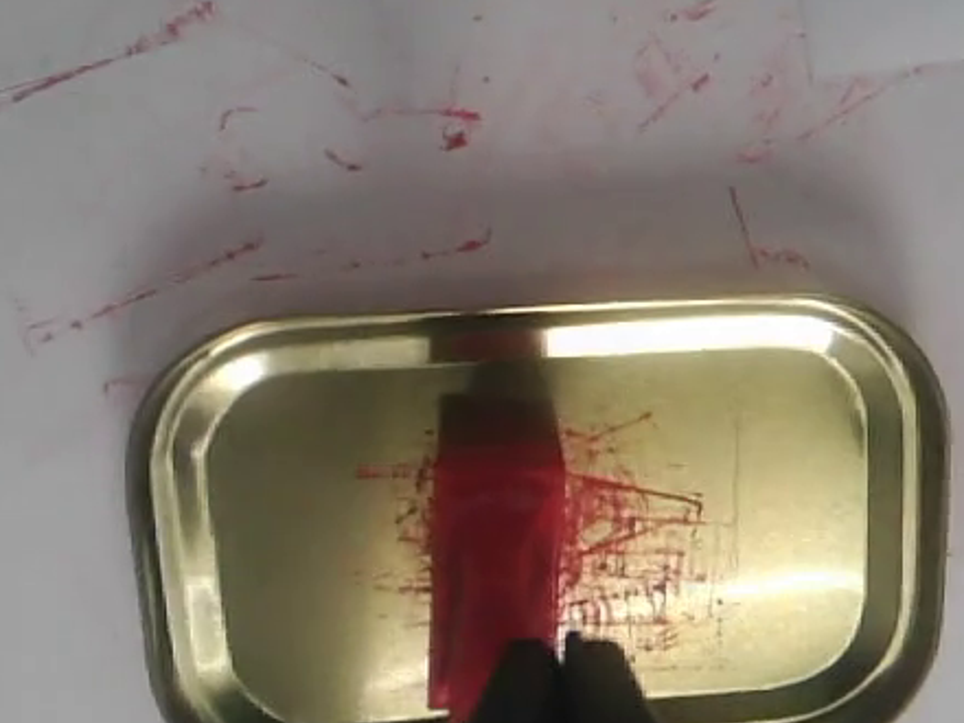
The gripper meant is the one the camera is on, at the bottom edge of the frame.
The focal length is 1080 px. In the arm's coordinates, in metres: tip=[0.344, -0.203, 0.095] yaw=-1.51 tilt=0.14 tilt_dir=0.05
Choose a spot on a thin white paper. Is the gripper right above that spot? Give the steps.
Thin white paper: at (881, 9)
Going straight down, the gripper lands at: (553, 571)
Offset right in the picture: about 0.052 m
Offset up in the picture: about 0.085 m
Picture right, in the arm's axes = (cos(yaw), sin(yaw)) = (cos(-1.51), sin(-1.51)) = (0.061, -0.998)
Picture up, in the arm's axes = (-sin(yaw), cos(yaw)) = (0.998, 0.061)
Move = offset right * picture right + offset up * picture up = 0.052 * (0.061, -0.998) + 0.085 * (0.998, 0.061) = (0.088, -0.047) m
Goal = tip + move = (0.344, -0.203) + (0.088, -0.047) = (0.432, -0.250) m
Distance to move = sqrt(0.088^2 + (-0.047)^2) = 0.100 m
Lined up (within 0.02 m)? 0.100 >= 0.02, so no
